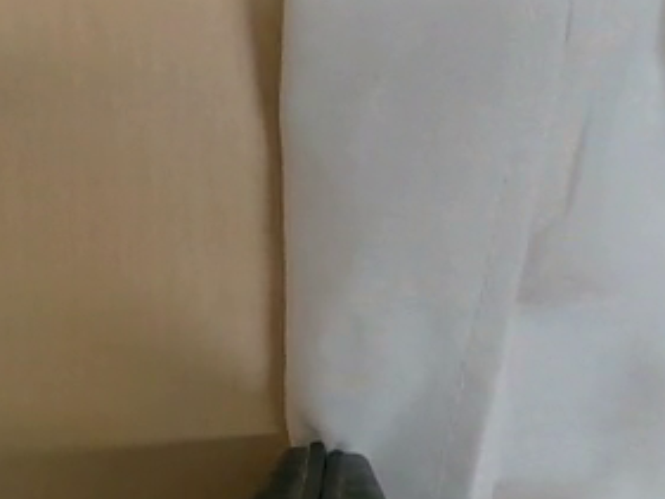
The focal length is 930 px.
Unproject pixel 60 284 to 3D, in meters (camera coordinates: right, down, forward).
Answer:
(-0.038, 0.005, 0.130)

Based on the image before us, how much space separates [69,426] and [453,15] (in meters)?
0.08

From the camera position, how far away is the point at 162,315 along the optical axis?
135mm

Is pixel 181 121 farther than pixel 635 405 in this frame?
No

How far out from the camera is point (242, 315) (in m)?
0.14

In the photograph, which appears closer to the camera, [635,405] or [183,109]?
[183,109]

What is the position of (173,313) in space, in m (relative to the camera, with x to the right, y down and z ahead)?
(-0.023, 0.010, 0.136)

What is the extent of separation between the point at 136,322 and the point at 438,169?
4.9 centimetres

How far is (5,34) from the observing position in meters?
0.12

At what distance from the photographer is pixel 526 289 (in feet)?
0.48

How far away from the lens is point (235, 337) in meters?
0.14

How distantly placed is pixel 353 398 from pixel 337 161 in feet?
0.12

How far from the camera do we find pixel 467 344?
143mm

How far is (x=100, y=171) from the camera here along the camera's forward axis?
13.0cm

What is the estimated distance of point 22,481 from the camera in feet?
0.43

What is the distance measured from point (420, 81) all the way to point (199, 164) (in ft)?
0.11

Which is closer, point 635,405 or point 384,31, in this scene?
point 384,31

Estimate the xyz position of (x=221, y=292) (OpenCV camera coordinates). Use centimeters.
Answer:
(-1.6, 0.7, 13.8)

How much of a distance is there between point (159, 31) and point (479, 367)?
0.07 metres

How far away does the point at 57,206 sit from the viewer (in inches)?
5.06
